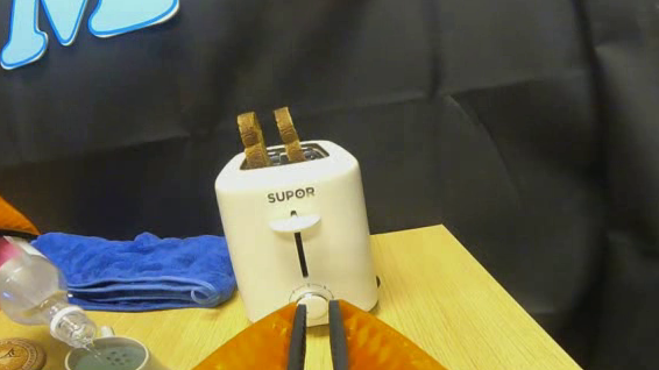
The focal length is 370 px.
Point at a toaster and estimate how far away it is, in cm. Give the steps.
Location: (292, 210)
Opposite edges: (224, 230), (365, 206)
Size in pixels = √((365 − 224)² + (230 − 206)²) = 143 px
True size ≈ 11.7 cm
Distance from the camera = focal length × true size ÷ size in pixels = 370 × 11.7 ÷ 143 = 30.3 cm
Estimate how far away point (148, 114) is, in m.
0.496
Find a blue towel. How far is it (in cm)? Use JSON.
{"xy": [148, 274], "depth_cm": 37.8}
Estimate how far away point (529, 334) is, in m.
0.221
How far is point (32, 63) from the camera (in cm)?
47.1
